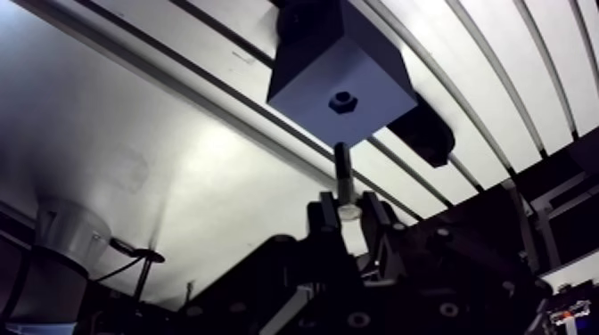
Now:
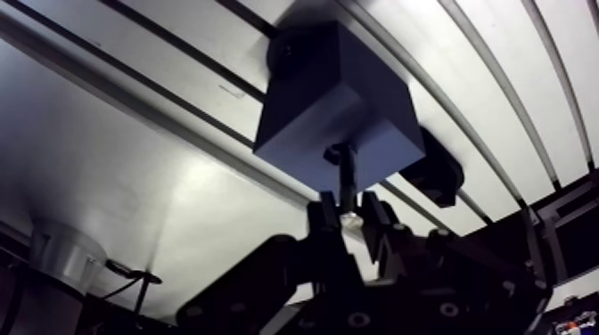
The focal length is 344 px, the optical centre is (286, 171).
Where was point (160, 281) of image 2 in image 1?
[163, 260]
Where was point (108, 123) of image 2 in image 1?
[125, 89]
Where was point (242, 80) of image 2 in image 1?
[253, 47]
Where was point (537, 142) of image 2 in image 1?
[522, 110]
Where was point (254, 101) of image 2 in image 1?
[264, 66]
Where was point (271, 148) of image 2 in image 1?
[282, 97]
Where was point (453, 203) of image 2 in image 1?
[445, 164]
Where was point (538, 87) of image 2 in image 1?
[519, 55]
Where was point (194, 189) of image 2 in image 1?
[203, 154]
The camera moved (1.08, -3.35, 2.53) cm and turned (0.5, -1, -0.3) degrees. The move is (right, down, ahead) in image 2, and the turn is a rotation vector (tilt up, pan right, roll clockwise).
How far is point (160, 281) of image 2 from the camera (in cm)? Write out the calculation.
Match in image 1: (163, 260)
Lens distortion: too large to triangulate
Depth ≈ 59.5 cm
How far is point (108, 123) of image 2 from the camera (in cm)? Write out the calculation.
Match in image 1: (125, 89)
Lens distortion: too large to triangulate
Depth ≈ 27.7 cm
